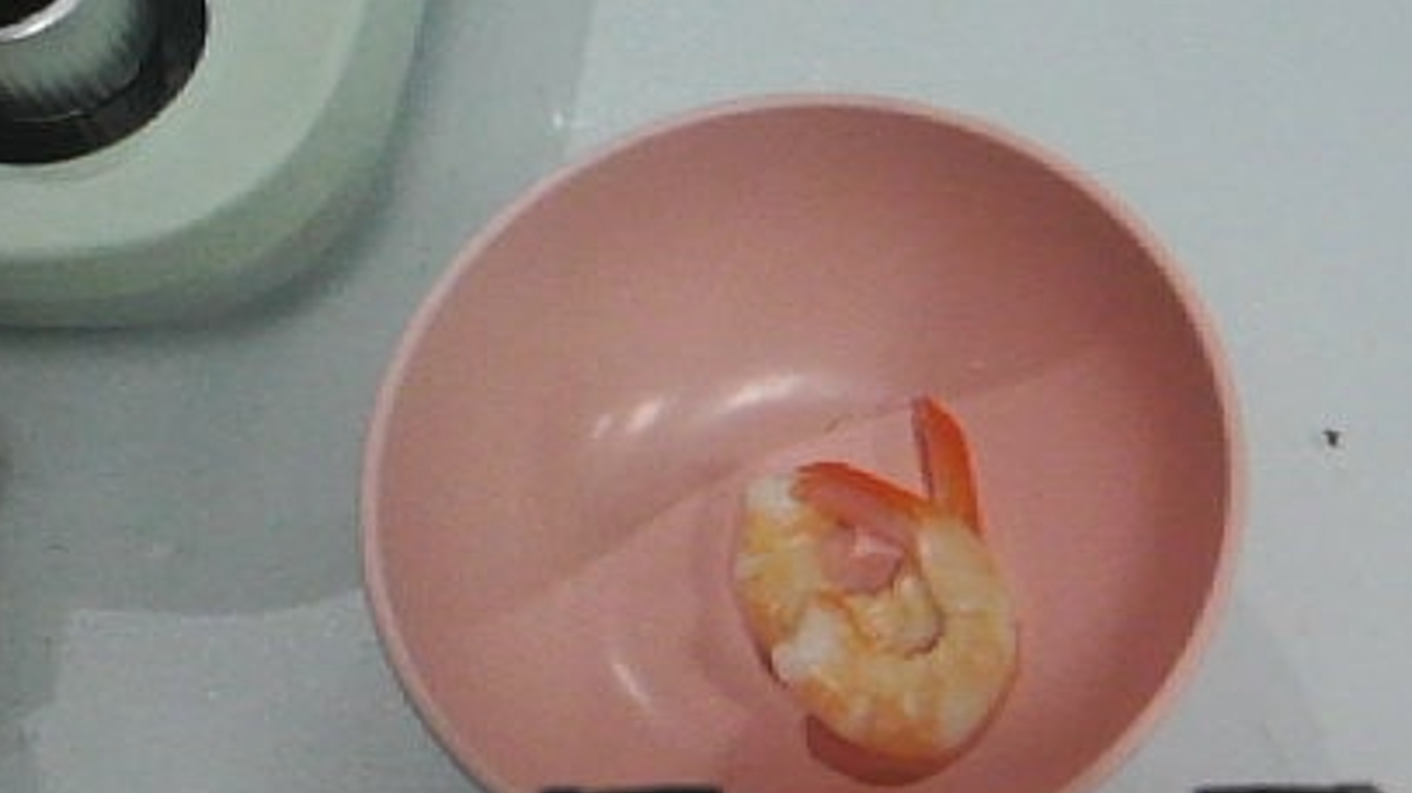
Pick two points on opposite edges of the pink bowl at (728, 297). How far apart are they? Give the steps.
Actual span ≈ 13.3 cm
Opposite edges: (403, 350), (1207, 621)
Span in the image = √((1207 - 403)² + (621 - 350)²) = 848 px
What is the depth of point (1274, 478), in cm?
32.5
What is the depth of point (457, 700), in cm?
25.6
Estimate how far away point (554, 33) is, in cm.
37.6
